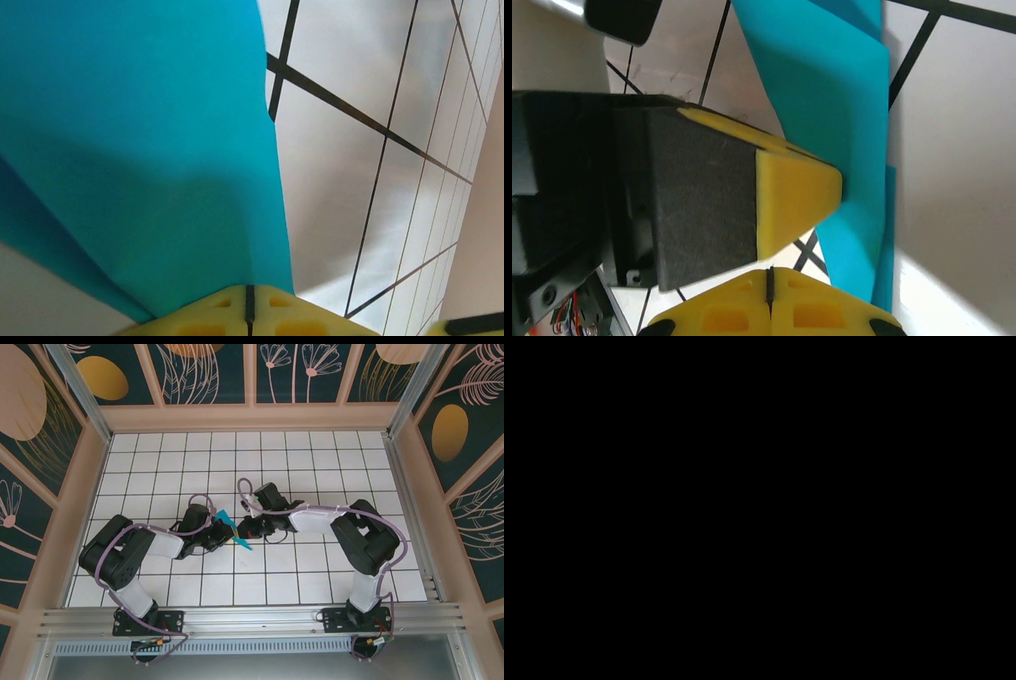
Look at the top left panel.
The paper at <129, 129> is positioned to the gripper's left.
